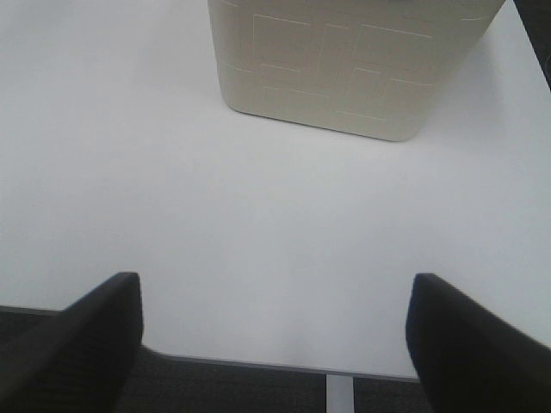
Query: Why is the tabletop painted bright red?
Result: It isn't red; it's white.
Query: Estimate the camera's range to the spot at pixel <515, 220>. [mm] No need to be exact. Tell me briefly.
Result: It's roughly 348mm from the lens.
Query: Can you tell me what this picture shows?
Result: A beige object with thin line markings and rounded lower corners sits at the far side of a mostly bare white table, with two dark gripper fingers in the lower corners and a dark floor below.
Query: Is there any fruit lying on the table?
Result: No, none is visible.
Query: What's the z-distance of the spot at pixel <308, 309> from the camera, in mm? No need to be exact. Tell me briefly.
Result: The spot at pixel <308, 309> sits about 291mm away.
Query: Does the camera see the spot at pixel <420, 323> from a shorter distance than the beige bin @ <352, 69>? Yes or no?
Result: yes
